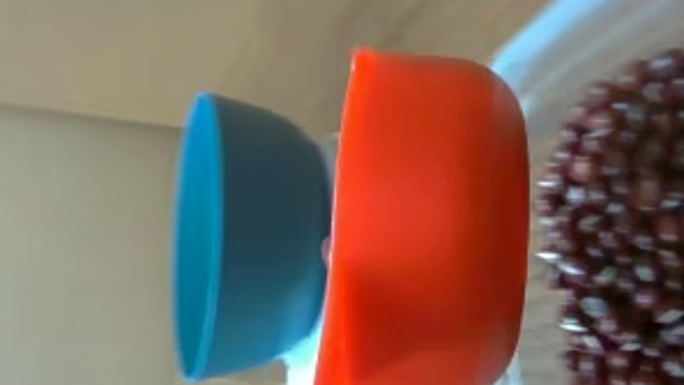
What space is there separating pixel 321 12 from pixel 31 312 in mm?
796

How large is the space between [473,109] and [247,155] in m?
0.27

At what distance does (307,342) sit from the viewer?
1.371 ft

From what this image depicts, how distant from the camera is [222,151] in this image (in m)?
0.37

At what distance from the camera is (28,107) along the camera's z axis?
1112 millimetres

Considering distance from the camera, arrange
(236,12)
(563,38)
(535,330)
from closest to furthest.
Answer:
(563,38)
(535,330)
(236,12)

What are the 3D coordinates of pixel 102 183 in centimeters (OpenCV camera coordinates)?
(-38.2, -1.5, 119.4)

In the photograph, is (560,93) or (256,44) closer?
(560,93)

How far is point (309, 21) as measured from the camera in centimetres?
61.5

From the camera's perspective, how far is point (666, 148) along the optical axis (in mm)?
166

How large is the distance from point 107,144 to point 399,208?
116.3 centimetres

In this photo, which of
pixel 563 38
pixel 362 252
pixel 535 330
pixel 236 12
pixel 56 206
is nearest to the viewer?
pixel 362 252

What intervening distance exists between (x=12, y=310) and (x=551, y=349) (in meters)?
1.10

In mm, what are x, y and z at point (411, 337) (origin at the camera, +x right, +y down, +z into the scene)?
(10, 21, 109)

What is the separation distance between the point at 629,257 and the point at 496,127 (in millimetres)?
78

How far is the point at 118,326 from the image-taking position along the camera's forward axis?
118.1cm

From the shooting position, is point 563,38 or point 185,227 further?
point 185,227

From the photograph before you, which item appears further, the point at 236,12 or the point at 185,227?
the point at 236,12

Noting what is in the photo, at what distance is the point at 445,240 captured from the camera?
106 mm

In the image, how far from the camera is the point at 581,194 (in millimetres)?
182

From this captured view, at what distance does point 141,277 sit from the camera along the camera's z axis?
1.20 meters

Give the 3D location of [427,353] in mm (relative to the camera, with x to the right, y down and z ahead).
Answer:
(12, 23, 110)

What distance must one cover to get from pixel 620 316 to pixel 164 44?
77.8cm
